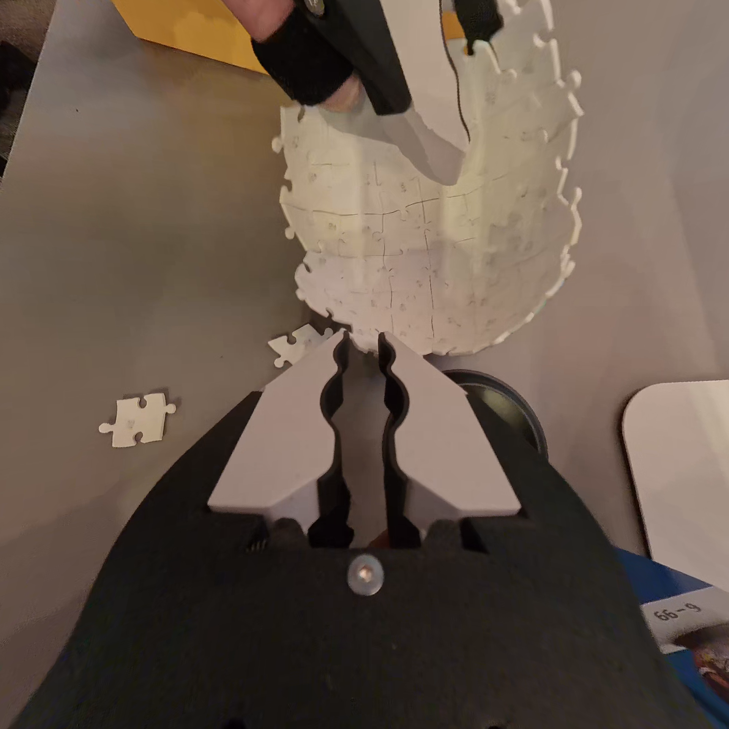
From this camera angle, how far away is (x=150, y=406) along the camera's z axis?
0.177 metres

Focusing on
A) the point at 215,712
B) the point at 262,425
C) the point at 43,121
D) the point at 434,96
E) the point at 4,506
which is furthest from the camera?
the point at 43,121

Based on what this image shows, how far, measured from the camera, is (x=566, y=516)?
0.204ft

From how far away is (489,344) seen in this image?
0.425 feet

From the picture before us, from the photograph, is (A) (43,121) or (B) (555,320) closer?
(B) (555,320)

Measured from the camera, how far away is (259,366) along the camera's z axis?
7.29 inches

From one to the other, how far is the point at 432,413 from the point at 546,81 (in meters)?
0.131

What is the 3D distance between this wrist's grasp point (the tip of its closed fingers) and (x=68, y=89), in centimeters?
30.6

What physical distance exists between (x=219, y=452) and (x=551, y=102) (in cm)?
16.6

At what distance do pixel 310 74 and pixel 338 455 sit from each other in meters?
0.122

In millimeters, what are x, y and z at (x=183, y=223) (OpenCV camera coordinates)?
(-122, -95, 206)

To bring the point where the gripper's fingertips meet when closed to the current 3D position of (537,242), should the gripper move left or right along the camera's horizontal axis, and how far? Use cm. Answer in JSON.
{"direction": "right", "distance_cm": 7.2}

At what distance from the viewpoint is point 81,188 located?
8.36 inches

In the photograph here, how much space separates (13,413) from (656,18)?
537mm

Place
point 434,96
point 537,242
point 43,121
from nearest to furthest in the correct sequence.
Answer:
point 434,96
point 537,242
point 43,121

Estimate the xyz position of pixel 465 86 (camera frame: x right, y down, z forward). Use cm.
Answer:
(4.4, -12.1, 13.3)

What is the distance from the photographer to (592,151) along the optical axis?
217 mm

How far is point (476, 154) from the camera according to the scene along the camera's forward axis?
14.7cm

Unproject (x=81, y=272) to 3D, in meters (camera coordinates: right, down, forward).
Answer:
(-0.183, -0.060, 0.199)

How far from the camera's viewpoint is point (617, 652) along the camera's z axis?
45 mm

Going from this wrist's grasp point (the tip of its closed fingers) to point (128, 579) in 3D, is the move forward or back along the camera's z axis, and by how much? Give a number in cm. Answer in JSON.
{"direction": "back", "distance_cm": 10.1}

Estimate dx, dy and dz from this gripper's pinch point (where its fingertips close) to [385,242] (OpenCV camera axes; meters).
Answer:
(0.012, -0.057, 0.026)

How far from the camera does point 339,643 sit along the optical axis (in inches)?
1.67

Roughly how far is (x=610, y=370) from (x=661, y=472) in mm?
60

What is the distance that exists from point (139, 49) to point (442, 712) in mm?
399

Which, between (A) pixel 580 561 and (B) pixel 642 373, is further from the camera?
(B) pixel 642 373

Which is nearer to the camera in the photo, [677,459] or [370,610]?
[370,610]
